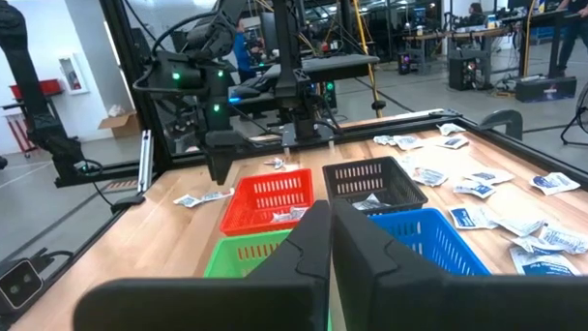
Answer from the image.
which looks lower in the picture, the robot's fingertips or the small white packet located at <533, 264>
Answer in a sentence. In the picture, the small white packet located at <533, 264> appears lower than the robot's fingertips.
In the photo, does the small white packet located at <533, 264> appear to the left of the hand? No
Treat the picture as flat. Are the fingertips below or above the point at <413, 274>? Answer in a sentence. In the picture, the fingertips are above the point at <413, 274>.
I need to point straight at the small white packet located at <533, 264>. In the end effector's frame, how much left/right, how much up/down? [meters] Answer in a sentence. It's 0.22 meters right and 0.15 meters down.
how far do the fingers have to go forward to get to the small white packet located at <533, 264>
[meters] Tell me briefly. Approx. 0.16 meters.
